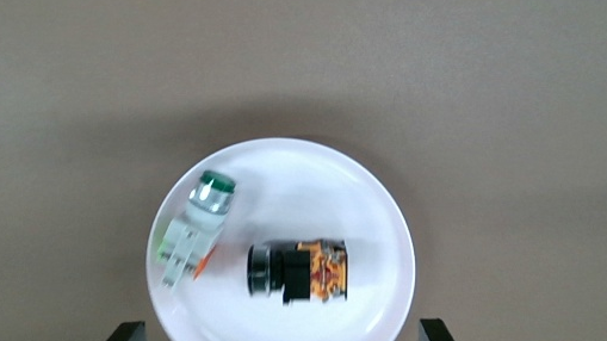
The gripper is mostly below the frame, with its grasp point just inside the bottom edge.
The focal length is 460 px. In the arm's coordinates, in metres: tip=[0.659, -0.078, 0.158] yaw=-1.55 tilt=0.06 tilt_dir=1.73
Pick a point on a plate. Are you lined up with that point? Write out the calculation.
Plate: at (301, 191)
Going straight down, the gripper lands at: (308, 216)
Gap right in the image ≈ -0.005 m
Gap up in the image ≈ 0.019 m
Image right, in the arm's axes = (cos(yaw), sin(yaw)) = (cos(-1.55), sin(-1.55)) = (0.021, -1.000)
Image up, in the arm's axes = (-sin(yaw), cos(yaw)) = (1.000, 0.021)
Move = gap right × image right + gap up × image up = -0.005 × (0.021, -1.000) + 0.019 × (1.000, 0.021) = (0.019, 0.005) m
Goal = tip + move = (0.659, -0.078) + (0.019, 0.005) = (0.678, -0.073) m
Length of the move = √(0.019² + 0.005²) = 0.01965 m
Lined up (within 0.02 m)? 0.01965 < 0.02, so yes
